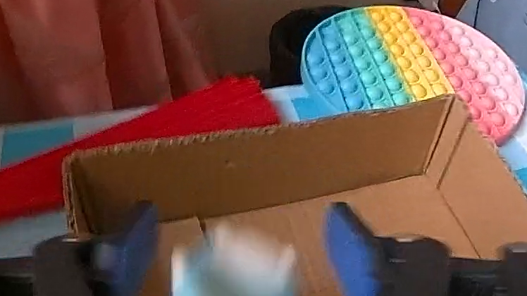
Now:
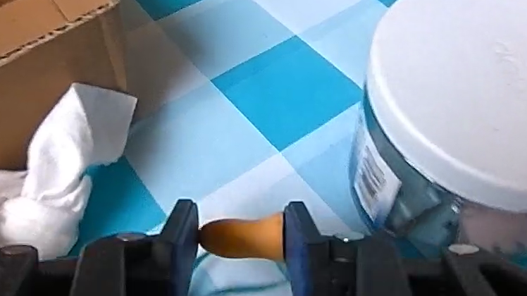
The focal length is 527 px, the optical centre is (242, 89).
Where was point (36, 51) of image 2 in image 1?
hidden
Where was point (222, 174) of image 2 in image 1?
out of view
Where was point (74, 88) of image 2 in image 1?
out of view
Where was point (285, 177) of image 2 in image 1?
out of view
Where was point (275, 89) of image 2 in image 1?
out of view
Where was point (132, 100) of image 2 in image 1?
out of view
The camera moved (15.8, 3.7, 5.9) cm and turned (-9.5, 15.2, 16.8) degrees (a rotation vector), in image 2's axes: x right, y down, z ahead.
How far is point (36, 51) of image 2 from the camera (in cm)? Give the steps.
Same point in image 1: hidden, so can't triangulate
Estimated depth ≈ 17.9 cm
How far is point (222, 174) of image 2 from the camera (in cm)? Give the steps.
Same point in image 1: out of view, so can't triangulate
Estimated depth ≈ 22.1 cm
